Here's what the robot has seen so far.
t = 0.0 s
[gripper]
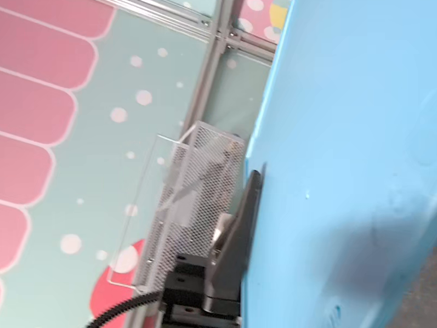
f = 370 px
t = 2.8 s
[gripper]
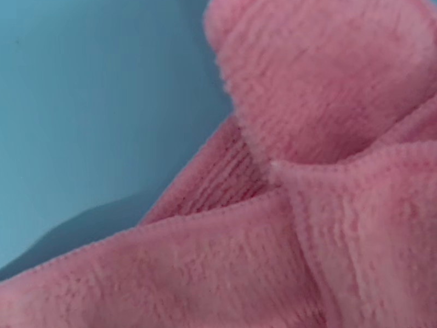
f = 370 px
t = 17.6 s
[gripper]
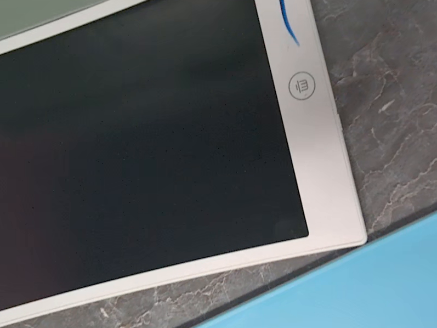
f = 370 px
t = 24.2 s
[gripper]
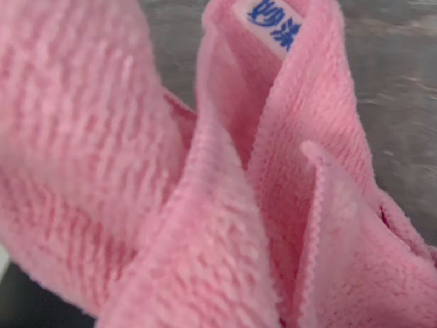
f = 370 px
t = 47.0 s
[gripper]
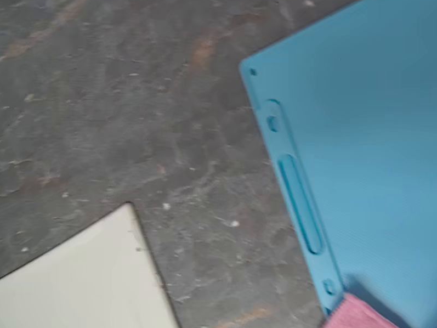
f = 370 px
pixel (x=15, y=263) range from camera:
32.3 cm
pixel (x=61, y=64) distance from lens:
31.4 cm
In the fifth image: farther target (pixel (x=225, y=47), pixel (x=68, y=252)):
pixel (x=68, y=252)
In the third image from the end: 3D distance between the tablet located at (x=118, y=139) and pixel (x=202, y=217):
6.4 cm
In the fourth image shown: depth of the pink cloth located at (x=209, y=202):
6.0 cm
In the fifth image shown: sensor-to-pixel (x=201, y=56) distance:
26.5 cm
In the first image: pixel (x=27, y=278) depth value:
64.4 cm
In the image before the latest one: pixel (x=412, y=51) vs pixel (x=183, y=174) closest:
pixel (x=183, y=174)
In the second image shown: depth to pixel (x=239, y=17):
7.8 cm
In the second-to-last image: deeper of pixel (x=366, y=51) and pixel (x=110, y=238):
pixel (x=366, y=51)
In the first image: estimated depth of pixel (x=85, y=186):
69.8 cm
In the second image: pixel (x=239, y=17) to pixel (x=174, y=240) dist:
5.0 cm
